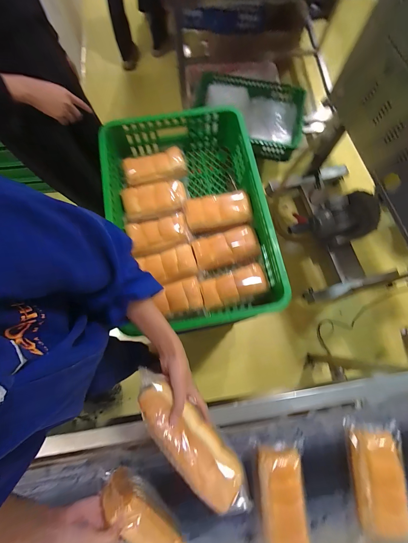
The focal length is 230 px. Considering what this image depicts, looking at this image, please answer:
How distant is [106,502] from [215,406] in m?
0.277

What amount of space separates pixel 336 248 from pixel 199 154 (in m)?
0.925

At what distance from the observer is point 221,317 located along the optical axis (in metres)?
0.571

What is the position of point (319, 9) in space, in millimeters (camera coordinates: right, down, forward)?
(773, -1758, 1566)

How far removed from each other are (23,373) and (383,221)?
1766mm

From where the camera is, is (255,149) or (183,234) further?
(255,149)

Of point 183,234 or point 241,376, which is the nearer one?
point 183,234

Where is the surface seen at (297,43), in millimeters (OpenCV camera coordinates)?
(638, -1559, 1600)

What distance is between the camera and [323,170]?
1488 millimetres

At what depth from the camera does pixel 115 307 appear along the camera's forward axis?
14.71 inches

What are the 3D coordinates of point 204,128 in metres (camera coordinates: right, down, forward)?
(0.003, -0.449, 0.734)

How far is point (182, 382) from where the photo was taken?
389 millimetres

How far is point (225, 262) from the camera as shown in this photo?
25.92 inches

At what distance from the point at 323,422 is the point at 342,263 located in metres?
0.920

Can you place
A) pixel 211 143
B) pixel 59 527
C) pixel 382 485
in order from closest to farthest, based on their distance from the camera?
pixel 59 527, pixel 382 485, pixel 211 143

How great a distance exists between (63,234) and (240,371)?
3.852 feet

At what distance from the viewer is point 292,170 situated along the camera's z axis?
50.73 inches

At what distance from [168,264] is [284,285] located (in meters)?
0.314

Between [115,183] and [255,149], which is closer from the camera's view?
[115,183]

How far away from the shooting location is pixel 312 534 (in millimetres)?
541

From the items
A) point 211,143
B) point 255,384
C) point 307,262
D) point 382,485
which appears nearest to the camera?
point 382,485

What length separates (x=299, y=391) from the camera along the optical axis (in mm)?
614

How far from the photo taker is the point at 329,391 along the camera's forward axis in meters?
0.611
